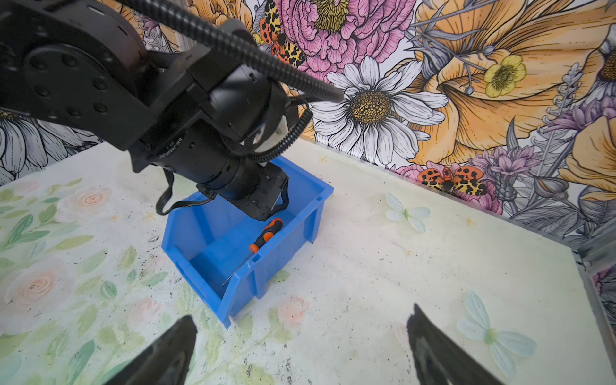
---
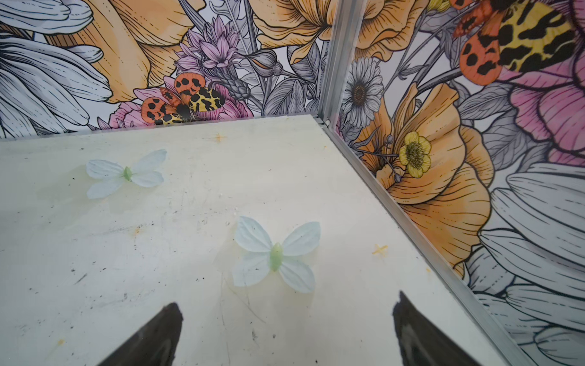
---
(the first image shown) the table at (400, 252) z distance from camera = 42.2 cm
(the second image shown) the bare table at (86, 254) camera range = 21.4 cm
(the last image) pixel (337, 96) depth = 47.7 cm
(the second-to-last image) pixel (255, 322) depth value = 32.0 cm
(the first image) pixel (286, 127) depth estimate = 19.5 cm
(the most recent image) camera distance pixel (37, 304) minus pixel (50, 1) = -9.8 cm
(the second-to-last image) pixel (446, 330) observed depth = 33.5 cm
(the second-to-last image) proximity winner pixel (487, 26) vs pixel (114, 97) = pixel (114, 97)
